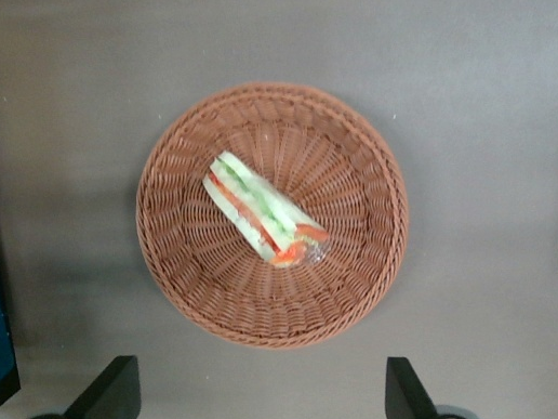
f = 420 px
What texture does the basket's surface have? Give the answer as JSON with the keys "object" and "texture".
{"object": "basket", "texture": "woven"}

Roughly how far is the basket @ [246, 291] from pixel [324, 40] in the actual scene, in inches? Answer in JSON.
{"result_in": 12.0}

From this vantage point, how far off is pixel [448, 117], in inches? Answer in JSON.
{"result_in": 18.4}

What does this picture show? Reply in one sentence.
A wrapped sandwich lies in a round brown wicker basket on a grey surface, with dark gripper fingers at the bottom edge.

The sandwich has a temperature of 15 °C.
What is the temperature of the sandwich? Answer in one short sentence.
The sandwich is at 15 °C.

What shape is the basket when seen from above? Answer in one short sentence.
The basket is round.

